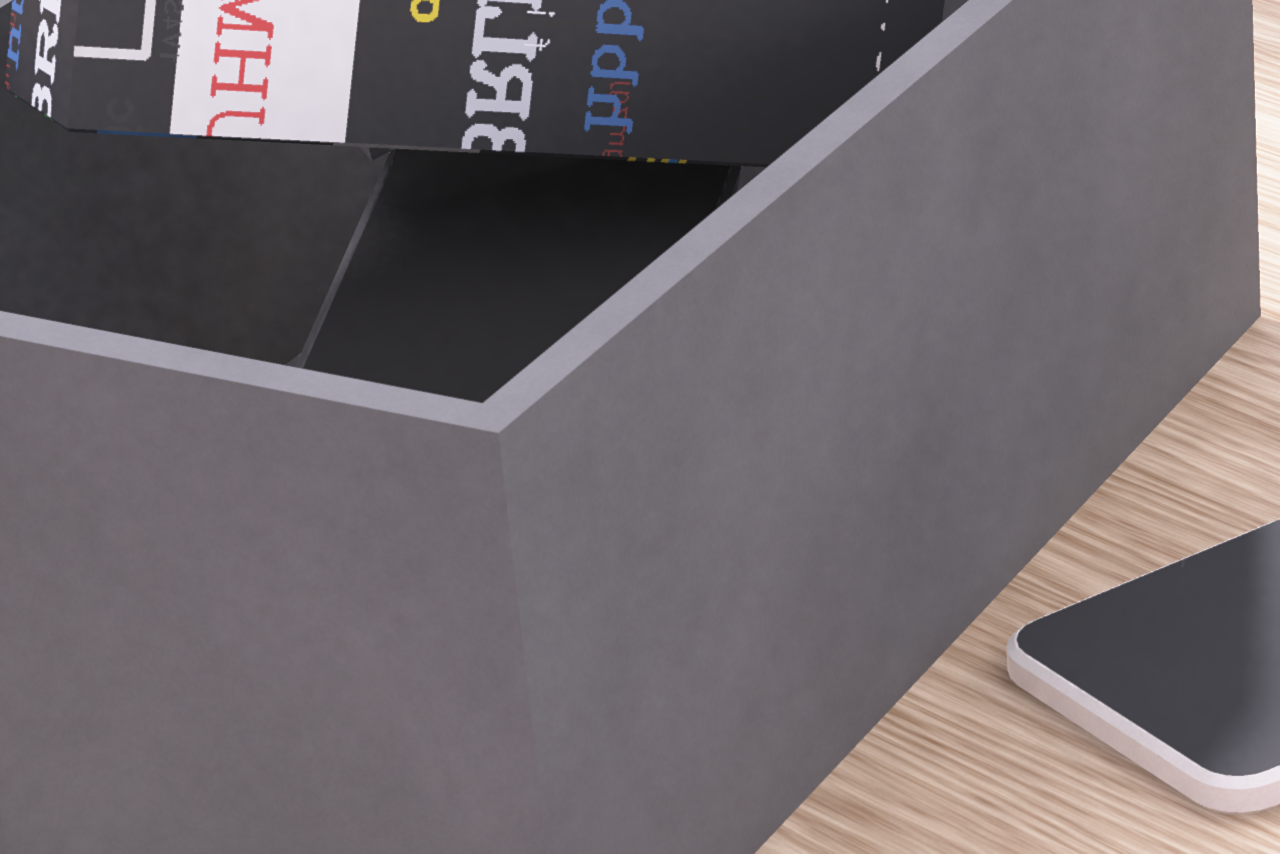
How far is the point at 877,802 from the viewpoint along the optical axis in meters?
0.836

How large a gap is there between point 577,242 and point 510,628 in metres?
0.183

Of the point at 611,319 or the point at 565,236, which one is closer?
the point at 611,319

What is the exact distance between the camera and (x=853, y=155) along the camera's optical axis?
31.96 inches

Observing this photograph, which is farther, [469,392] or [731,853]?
[469,392]

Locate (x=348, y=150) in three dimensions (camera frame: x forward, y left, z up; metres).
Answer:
(1.020, 0.066, 0.063)

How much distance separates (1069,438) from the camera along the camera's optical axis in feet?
3.010

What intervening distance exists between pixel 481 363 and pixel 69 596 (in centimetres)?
12.1

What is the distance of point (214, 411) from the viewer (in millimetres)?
749

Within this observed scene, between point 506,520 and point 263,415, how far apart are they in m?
0.047

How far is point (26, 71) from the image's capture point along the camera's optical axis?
33.92 inches

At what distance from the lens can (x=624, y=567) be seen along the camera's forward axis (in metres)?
0.763

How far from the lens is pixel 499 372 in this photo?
0.876 m

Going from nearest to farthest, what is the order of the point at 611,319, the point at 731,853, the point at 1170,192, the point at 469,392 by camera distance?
1. the point at 611,319
2. the point at 731,853
3. the point at 469,392
4. the point at 1170,192

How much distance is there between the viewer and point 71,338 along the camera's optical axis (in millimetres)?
763

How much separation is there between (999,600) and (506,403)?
197mm

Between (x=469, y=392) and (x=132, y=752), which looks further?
(x=469, y=392)

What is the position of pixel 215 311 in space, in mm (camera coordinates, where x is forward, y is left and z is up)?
(985, 93, 25)

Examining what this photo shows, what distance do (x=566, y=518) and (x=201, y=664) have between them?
77 mm

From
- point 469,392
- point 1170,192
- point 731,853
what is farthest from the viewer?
point 1170,192

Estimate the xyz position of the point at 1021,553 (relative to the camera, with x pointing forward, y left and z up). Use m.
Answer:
(0.906, -0.077, -0.025)

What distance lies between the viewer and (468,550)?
0.734m

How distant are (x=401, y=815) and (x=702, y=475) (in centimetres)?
7.8
